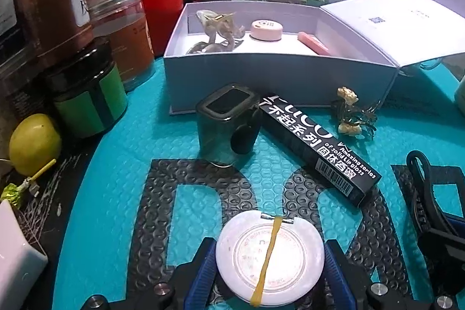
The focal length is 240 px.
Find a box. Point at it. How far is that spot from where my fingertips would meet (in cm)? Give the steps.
Where the fingertips would meet: pixel (267, 243), depth ≈ 13.1 cm
Box: pixel (314, 144), depth ≈ 16.5 cm
Ahead = object depth - fingertip depth = 16.5 - 13.1 = 3.4 cm
Right of the fingertips ≈ 3.4 cm
Down from the fingertips ≈ -6.1 cm
Total distance = √(ahead² + right² + down²) = √(3.4² + 3.4² + (-6.1)²) = 7.8 cm
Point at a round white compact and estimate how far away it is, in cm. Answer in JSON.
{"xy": [297, 257], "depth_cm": 11.3}
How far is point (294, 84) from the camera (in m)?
0.20
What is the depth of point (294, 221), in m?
0.12
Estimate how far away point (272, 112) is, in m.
0.18
